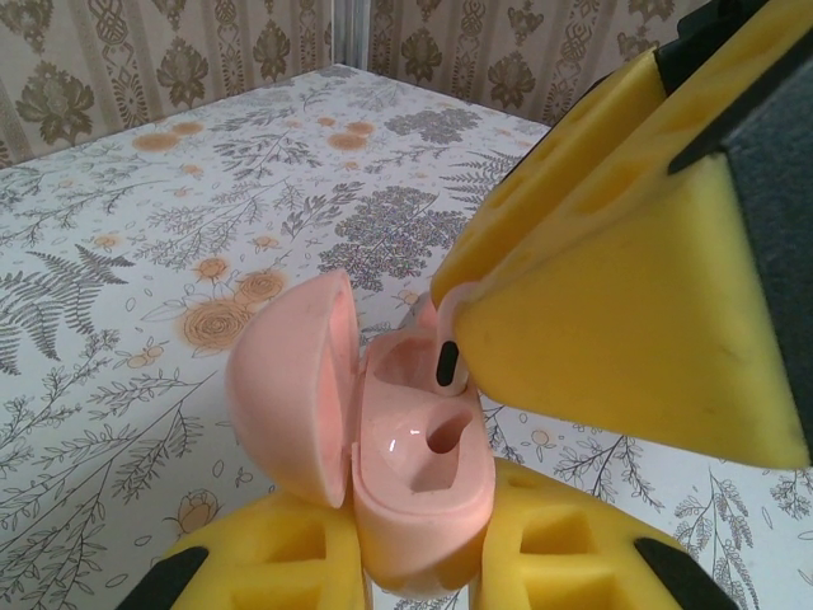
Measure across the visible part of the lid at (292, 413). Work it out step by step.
Physical size ≈ 3.0 cm
Edges: (292, 289), (292, 492)
Apparent size = 492 - 289 = 203 px
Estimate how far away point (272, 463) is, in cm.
6.2
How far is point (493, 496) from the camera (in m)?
0.07
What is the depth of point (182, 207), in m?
0.39
